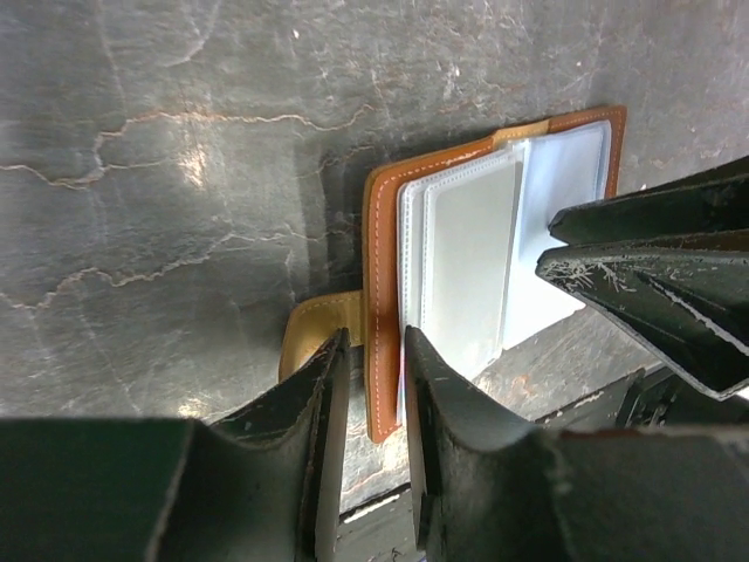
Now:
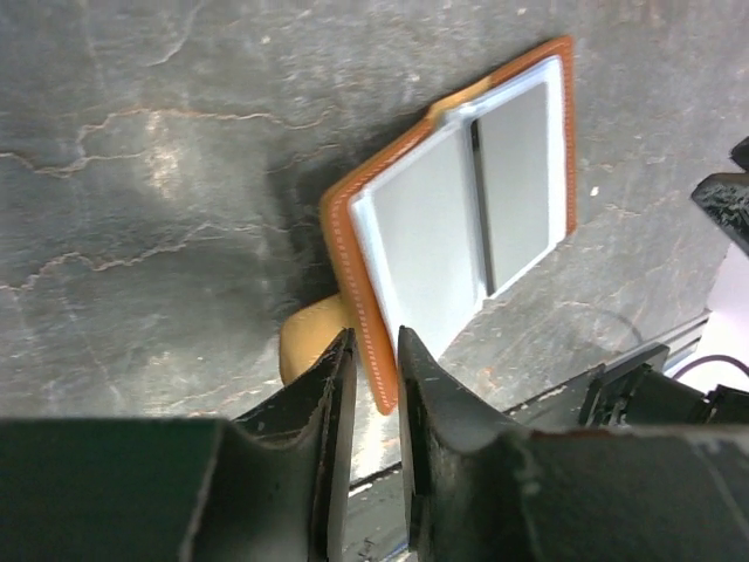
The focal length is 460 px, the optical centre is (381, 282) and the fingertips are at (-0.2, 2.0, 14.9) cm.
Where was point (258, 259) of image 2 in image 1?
[286, 270]
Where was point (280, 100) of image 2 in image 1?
[310, 99]
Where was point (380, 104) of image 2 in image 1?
[419, 102]
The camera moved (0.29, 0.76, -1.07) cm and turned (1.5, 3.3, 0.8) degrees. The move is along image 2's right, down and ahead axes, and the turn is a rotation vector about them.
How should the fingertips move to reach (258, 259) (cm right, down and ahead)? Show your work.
In image 1: (286, 270)
Lens distortion: small
Corrected for the turn = (286, 270) rotated by (-1.5, -3.3, -0.8) degrees = (258, 283)
Parallax in y = 283 - 259 = 24 px
Pixels from centre = 283 - 282 = 1 px
Depth = (focal length · move down - pixels from centre · move ahead) / parallax = (460 · 0.76 - 1 · (-1.07)) / 24 = (349.6 - (-1.07)) / 24 = 350.67 / 24 = 14.6 cm
Right of the camera = (x - centre x) · depth / focal length = (258 - 381) · 14.6 / 460 = -3.9 cm
Down from the camera = (y - centre y) · depth / focal length = (259 - 282) · 14.6 / 460 = -0.7 cm
Offset = (right, down, depth) - fingertips = (-3.9, -0.7, 14.6) - (-0.2, 2.0, 14.9) = (-3.7, -2.7, -0.3) cm
Between the fingers? no
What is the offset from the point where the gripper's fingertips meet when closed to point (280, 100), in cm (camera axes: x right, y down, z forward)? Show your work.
In image 1: (310, 99)
Lens distortion: small
Corrected for the turn = (310, 99) rotated by (-1.5, -3.3, -0.8) degrees = (281, 112)
Parallax in y = 112 - 100 = 12 px
Pixels from centre = 112 - 282 = -170 px
Depth = (focal length · move down - pixels from centre · move ahead) / parallax = (460 · 0.76 - (-170) · (-1.07)) / 12 = (349.6 - 181.9) / 12 = 167.7 / 12 = 14.0 cm
Right of the camera = (x - centre x) · depth / focal length = (280 - 381) · 14.0 / 460 = -3.1 cm
Down from the camera = (y - centre y) · depth / focal length = (100 - 282) · 14.0 / 460 = -5.5 cm
Offset = (right, down, depth) - fingertips = (-3.1, -5.5, 14.0) - (-0.2, 2.0, 14.9) = (-2.9, -7.5, -0.9) cm
Between the fingers? no
